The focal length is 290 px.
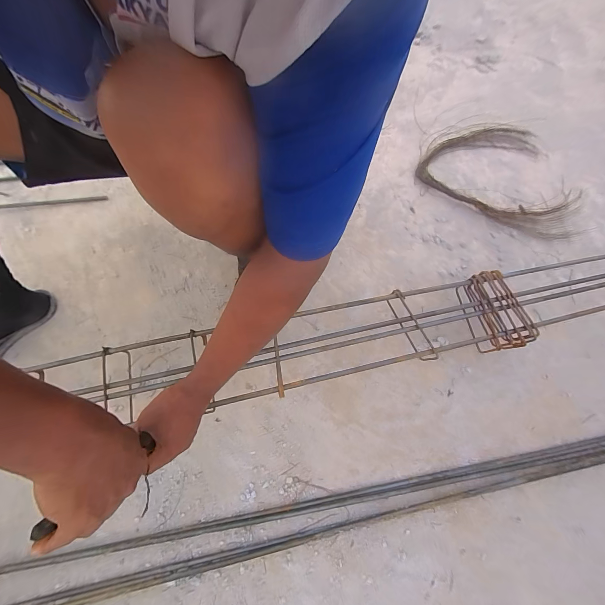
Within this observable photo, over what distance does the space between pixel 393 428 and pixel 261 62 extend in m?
0.62

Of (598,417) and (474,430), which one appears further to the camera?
(598,417)

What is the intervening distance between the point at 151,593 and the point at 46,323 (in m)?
0.59

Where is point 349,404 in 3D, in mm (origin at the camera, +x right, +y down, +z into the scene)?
(101, 220, 615)

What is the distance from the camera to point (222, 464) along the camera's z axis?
1.878ft

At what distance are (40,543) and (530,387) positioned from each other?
2.915 feet

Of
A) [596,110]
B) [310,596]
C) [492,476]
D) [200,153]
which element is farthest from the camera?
[596,110]

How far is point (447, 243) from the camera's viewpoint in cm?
78.6

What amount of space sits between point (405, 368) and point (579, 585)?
1.633 feet

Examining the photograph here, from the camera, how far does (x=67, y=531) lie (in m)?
0.25

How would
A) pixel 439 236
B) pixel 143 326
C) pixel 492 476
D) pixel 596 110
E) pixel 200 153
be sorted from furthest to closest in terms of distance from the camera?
pixel 596 110 > pixel 439 236 > pixel 143 326 > pixel 492 476 > pixel 200 153

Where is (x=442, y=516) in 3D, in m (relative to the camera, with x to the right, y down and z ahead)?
(0.267, 0.406, 0.544)

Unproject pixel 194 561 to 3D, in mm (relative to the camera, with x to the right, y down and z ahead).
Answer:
(-195, 467, 517)

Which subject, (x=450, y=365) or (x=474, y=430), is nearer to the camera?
(x=474, y=430)

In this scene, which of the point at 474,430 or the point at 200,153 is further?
the point at 474,430

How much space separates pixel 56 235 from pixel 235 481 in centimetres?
76.6

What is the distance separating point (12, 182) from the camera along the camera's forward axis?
82.1 cm

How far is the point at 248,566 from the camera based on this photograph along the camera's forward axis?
0.52 m

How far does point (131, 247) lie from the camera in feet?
2.46

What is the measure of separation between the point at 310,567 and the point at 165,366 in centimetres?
48.3

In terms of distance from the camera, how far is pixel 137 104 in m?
0.19

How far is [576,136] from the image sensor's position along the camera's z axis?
93.1cm

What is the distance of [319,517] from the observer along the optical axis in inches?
21.29
